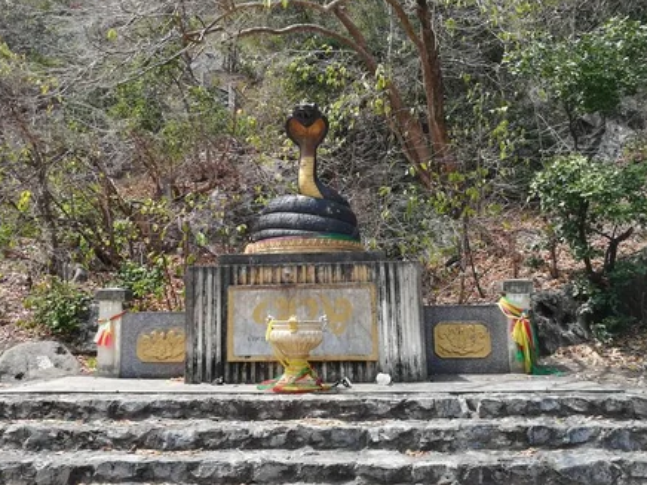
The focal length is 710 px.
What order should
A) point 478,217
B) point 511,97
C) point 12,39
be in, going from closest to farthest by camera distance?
point 478,217 → point 511,97 → point 12,39

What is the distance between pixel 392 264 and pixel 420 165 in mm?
4112

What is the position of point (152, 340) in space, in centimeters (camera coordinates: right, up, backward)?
(-206, -117, -849)

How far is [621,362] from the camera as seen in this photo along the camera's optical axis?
9.64 metres

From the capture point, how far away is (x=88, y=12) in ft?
37.1

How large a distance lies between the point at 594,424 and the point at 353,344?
2.64m

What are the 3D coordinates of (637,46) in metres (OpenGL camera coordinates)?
(4.59, 2.88, -10.68)

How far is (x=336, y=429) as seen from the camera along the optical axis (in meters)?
5.83

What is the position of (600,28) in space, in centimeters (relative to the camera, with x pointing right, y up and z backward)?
(435, 337, -1140)

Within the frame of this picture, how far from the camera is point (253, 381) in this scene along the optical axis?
777 cm

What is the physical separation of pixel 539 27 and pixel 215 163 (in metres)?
6.89

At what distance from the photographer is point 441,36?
533 inches

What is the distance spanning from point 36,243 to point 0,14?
9.15m

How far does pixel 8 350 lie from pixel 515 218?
8927 mm

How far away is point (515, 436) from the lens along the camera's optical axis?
583cm

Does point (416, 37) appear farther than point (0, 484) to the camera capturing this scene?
Yes

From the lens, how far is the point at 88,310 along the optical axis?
11.4m

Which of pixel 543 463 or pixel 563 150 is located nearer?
pixel 543 463

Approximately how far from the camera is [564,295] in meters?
10.9

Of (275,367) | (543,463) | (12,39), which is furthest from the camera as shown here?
(12,39)

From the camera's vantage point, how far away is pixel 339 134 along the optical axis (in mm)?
14601

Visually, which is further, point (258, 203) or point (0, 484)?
point (258, 203)

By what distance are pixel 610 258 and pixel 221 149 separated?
21.6 feet
